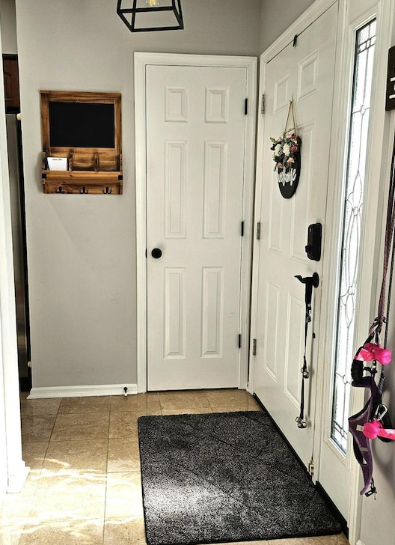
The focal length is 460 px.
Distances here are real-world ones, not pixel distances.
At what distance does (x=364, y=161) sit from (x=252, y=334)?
1.71 meters

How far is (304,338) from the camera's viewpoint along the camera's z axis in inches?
92.6

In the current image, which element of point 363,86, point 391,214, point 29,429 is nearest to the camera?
point 391,214

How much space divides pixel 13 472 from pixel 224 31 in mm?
2799

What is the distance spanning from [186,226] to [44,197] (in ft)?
3.08

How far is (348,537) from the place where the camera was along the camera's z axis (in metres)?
1.90

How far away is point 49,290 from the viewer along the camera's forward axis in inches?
120

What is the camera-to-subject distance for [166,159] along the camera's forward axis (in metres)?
3.00

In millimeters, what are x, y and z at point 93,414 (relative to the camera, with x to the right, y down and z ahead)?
(-657, 890, 2948)

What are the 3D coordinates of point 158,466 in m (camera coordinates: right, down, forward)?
(-0.20, 0.99, 2.41)

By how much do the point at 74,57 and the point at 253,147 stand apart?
1272 mm

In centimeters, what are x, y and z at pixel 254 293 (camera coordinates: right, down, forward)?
(39, 14, 318)

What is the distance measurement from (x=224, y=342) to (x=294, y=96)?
5.53 ft

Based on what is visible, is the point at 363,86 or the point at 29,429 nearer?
the point at 363,86

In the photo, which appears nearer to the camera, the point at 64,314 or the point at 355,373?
the point at 355,373

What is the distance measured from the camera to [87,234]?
3.04 metres

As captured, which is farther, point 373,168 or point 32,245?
point 32,245

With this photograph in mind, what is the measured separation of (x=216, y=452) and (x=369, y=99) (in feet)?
6.18

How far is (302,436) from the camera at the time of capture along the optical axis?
2406 mm

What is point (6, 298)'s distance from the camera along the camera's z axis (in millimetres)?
2054

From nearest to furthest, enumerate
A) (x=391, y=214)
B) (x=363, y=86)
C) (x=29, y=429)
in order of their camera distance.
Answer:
(x=391, y=214), (x=363, y=86), (x=29, y=429)

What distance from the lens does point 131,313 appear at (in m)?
3.17

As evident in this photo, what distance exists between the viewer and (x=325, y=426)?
7.04 ft
